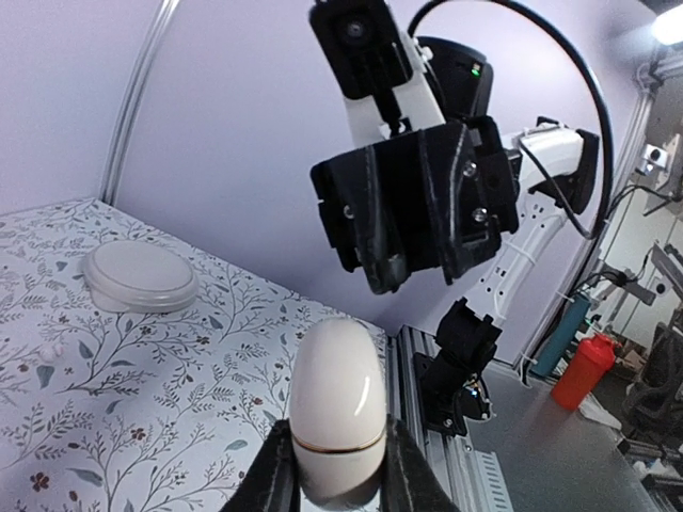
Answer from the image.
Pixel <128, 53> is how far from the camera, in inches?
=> Approximately 23.7 in
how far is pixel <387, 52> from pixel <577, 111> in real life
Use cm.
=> Approximately 67.1 cm
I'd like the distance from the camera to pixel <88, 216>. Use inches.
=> Approximately 23.7 in
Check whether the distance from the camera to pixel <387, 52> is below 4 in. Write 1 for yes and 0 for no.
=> 0
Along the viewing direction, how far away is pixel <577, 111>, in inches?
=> Approximately 23.3 in
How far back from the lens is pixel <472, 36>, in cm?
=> Approximately 58.9 cm
